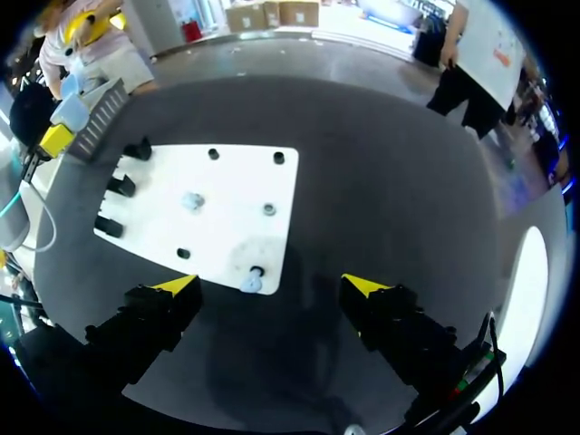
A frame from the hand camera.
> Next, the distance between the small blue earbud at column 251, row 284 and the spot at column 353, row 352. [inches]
Approx. 5.0 in.
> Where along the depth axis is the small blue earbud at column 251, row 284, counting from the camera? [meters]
Approx. 0.139 m.
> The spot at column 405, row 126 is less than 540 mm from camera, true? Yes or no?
Yes.
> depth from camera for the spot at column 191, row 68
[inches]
Approx. 65.3 in.
